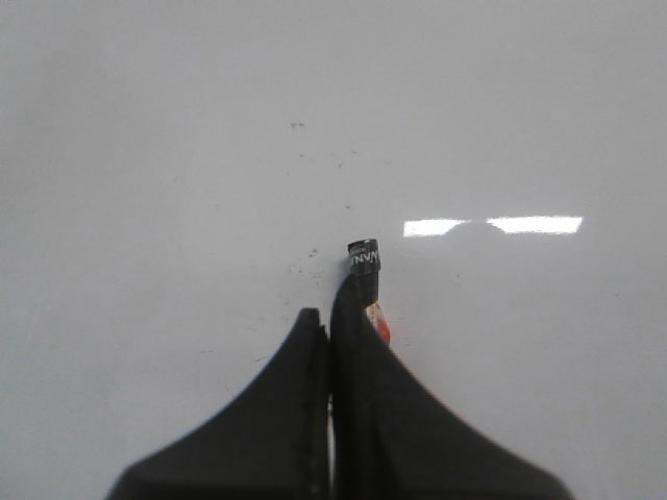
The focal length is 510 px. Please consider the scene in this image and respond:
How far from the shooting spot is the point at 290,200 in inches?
14.53

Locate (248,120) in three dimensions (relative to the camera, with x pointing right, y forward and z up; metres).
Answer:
(-0.063, 0.375, 0.078)

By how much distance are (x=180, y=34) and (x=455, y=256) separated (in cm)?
26.0

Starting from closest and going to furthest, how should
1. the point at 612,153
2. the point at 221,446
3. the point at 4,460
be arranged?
the point at 221,446 < the point at 612,153 < the point at 4,460

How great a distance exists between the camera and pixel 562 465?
342mm

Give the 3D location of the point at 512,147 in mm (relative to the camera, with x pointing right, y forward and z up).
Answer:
(124, 358, 56)

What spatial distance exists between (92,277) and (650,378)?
15.52 inches

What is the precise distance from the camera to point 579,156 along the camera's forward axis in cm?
35.4

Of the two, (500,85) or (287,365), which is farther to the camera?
(500,85)

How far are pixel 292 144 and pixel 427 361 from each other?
0.182 m

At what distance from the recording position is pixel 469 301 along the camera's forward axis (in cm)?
35.5

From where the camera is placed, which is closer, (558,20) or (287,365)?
(287,365)

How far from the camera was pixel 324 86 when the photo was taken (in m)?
0.372

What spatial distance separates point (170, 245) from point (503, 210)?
0.240 metres

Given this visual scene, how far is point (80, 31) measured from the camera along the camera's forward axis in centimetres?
39.2

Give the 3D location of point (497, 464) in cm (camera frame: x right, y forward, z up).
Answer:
(2.0, 6.2, -2.9)

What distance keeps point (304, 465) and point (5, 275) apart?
1.326 ft

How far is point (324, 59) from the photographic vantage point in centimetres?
37.3

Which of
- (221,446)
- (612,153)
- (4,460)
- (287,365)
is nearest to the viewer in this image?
(221,446)

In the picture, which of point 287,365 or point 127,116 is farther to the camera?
point 127,116

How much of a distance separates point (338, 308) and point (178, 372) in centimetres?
28.5

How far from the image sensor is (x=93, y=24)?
391 mm

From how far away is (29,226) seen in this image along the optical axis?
0.385 m
